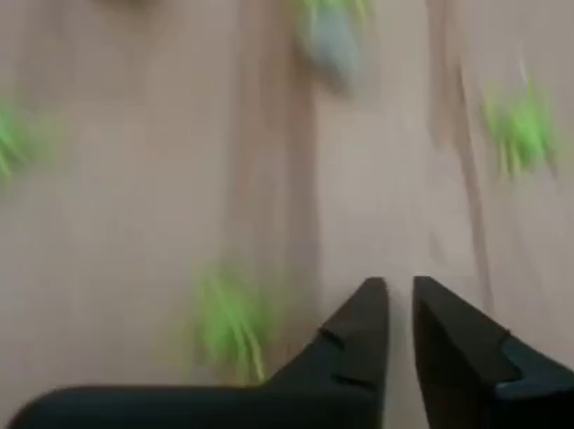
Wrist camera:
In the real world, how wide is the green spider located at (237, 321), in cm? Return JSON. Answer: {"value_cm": 1.8}
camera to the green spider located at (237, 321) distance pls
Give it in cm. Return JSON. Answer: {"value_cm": 11.2}
